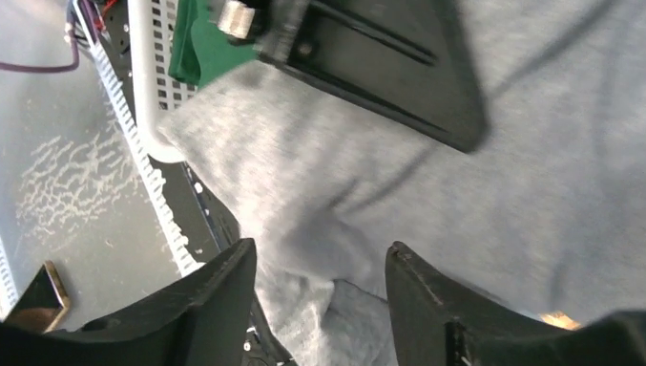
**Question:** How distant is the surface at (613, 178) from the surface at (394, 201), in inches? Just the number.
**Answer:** 3.2

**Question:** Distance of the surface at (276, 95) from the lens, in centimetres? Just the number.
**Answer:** 15.5

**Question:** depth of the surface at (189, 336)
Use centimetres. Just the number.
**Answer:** 7.9

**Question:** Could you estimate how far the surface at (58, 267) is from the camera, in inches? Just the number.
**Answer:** 22.5

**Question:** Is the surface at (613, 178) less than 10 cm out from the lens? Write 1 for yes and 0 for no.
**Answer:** 0

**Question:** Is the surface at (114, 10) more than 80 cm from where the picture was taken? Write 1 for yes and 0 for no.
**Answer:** 0

